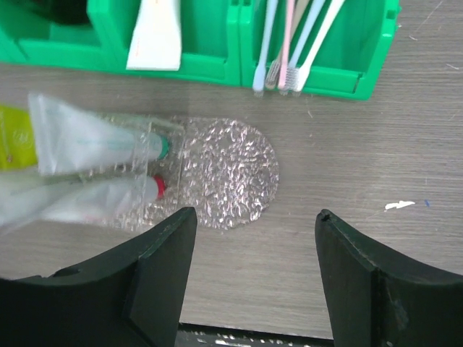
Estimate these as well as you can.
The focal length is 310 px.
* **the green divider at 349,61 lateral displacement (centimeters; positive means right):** 9
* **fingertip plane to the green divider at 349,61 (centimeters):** 21
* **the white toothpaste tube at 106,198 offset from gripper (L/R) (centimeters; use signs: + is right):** -11
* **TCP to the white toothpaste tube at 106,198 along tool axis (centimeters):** 6
